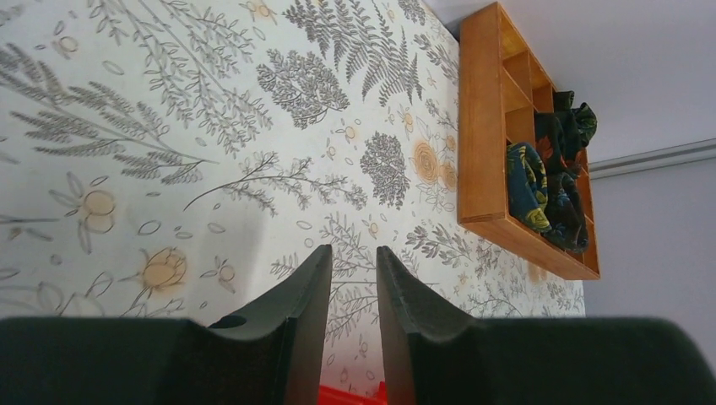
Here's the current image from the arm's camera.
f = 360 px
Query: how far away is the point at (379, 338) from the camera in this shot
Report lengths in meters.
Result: Roughly 0.255 m.
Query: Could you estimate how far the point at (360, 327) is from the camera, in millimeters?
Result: Roughly 243 mm.
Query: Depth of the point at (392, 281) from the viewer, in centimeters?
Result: Roughly 10.1 cm.
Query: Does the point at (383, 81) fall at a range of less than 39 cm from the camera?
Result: Yes.
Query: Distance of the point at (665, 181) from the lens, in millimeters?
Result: Roughly 657 mm.
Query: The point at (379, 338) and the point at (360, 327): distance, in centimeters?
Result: Roughly 2.1 cm.
